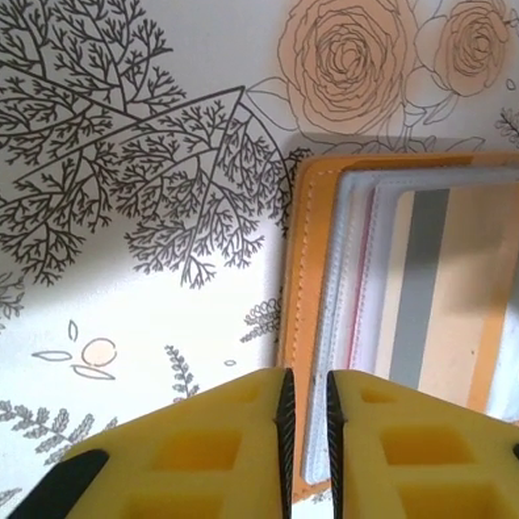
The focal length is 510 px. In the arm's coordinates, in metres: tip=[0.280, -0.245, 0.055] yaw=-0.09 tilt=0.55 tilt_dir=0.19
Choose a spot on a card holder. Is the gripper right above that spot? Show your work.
Card holder: at (310, 284)
Going straight down, the gripper lands at: (226, 300)
Offset right in the picture ~ 0.020 m
Offset up in the picture ~ 0.004 m
Picture right, in the arm's axes = (cos(yaw), sin(yaw)) = (cos(-0.09), sin(-0.09)) = (0.996, -0.090)
Picture up, in the arm's axes = (-sin(yaw), cos(yaw)) = (0.090, 0.996)
Move = offset right * picture right + offset up * picture up = 0.020 * (0.996, -0.090) + 0.004 * (0.090, 0.996) = (0.020, 0.002) m
Target = tip + move = (0.280, -0.245) + (0.020, 0.002) = (0.300, -0.243) m
Distance to move = sqrt(0.020**2 + 0.002**2) = 0.02010 m
Lined up (within 0.02 m)? 0.02010 >= 0.02, so no
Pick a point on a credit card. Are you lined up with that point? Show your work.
Credit card: at (461, 284)
Going straight down, the gripper lands at: (226, 300)
Offset right in the picture ~ 0.070 m
Offset up in the picture ~ -0.009 m (measured in the arm's xy plane; from this camera angle, the point appears above the landing spot)
Picture right, in the arm's axes = (cos(yaw), sin(yaw)) = (cos(-0.09), sin(-0.09)) = (0.996, -0.090)
Picture up, in the arm's axes = (-sin(yaw), cos(yaw)) = (0.090, 0.996)
Move = offset right * picture right + offset up * picture up = 0.070 * (0.996, -0.090) + (-0.009) * (0.090, 0.996) = (0.069, -0.015) m
Target = tip + move = (0.280, -0.245) + (0.069, -0.015) = (0.349, -0.260) m
Distance to move = sqrt(0.069**2 + (-0.015)**2) = 0.071 m
Lined up (within 0.02 m)? 0.071 >= 0.02, so no
